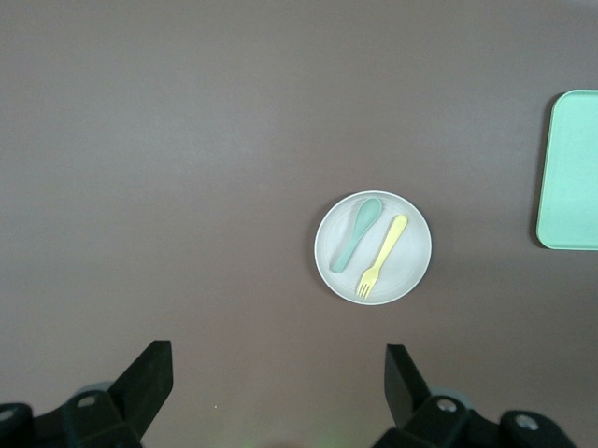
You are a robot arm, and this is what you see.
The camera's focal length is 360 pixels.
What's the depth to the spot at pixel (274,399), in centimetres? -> Looks like 68.5 cm.
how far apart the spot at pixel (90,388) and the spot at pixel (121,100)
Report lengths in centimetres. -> Straight line: 54.1 cm.
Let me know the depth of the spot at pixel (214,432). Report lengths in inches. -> 27.4 in, roughly.
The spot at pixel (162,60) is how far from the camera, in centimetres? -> It's roughly 60.2 cm from the lens.
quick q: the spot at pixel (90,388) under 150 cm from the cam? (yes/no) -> yes
